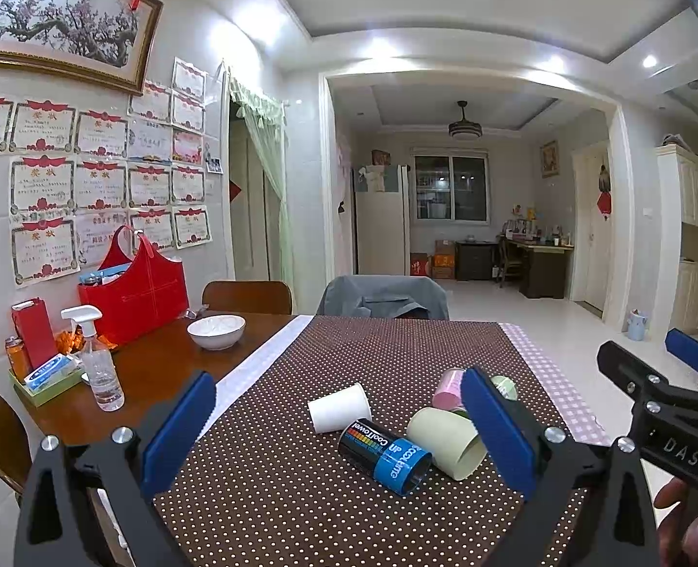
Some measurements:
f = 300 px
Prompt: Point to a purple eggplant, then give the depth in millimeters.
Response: Can't see any purple eggplant.

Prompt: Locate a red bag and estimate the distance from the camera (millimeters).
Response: column 138, row 292, 818 mm

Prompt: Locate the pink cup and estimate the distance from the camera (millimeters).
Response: column 448, row 389, 454 mm

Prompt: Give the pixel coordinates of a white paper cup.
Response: column 339, row 407

